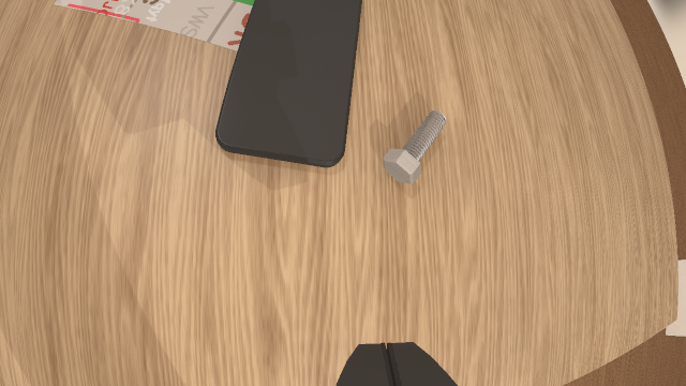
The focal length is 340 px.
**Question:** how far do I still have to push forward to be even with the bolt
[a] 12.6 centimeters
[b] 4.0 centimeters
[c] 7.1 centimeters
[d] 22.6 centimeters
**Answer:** [c] 7.1 centimeters

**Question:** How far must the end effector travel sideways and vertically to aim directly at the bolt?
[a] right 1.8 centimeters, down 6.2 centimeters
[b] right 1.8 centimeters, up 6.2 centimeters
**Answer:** [b] right 1.8 centimeters, up 6.2 centimeters

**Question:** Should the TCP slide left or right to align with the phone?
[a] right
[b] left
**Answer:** [b] left

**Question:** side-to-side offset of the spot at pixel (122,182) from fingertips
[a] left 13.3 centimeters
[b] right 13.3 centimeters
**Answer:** [a] left 13.3 centimeters

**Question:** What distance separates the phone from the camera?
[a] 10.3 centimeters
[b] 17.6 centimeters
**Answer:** [b] 17.6 centimeters

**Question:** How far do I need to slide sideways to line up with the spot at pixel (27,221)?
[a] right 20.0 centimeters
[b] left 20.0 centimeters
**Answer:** [b] left 20.0 centimeters

